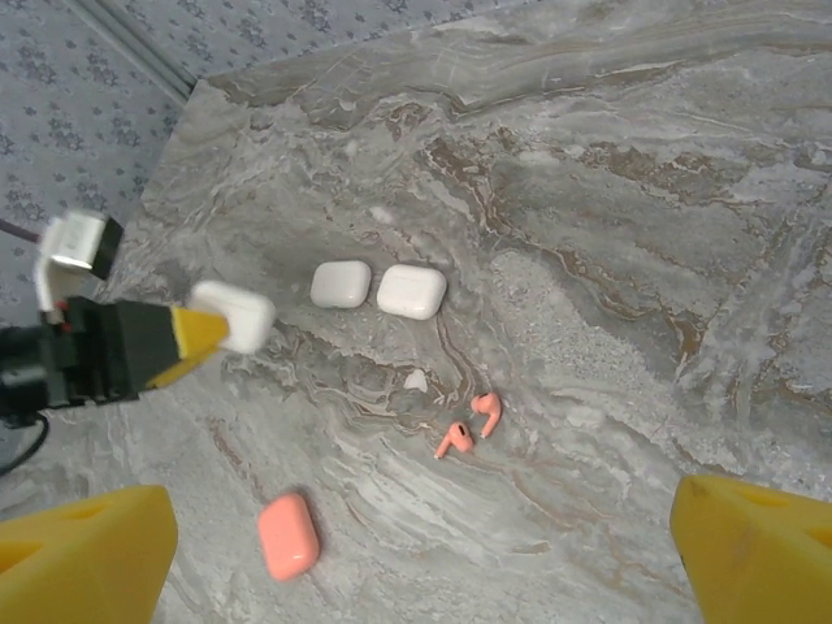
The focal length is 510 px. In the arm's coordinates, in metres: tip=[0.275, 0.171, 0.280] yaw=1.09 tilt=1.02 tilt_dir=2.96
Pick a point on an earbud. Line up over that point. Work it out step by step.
Earbud: pixel (486, 403)
Where the gripper would land: (614, 556)
Error right in the image ≈ -0.067 m
Error up in the image ≈ 0.101 m
Image right, in the arm's axes = (cos(yaw), sin(yaw)) = (cos(1.09), sin(1.09)) = (0.462, 0.887)
Image up, in the arm's axes = (-sin(yaw), cos(yaw)) = (-0.887, 0.462)
Move = error right × image right + error up × image up = -0.067 × (0.462, 0.887) + 0.101 × (-0.887, 0.462) = (-0.121, -0.013) m
Target = tip + move = (0.275, 0.171) + (-0.121, -0.013) = (0.154, 0.158) m
Distance to move = √((-0.121)² + (-0.013)²) = 0.122 m
Already lined up (within 0.02 m)? 0.122 ≥ 0.02, so no
